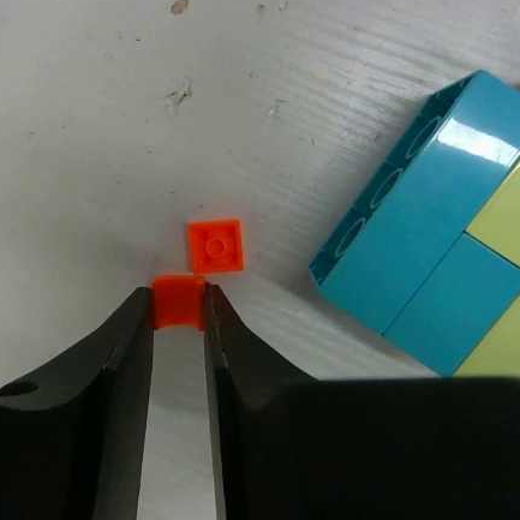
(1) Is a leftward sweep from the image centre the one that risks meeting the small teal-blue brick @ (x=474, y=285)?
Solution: no
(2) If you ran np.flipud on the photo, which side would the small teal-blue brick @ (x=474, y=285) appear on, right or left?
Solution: right
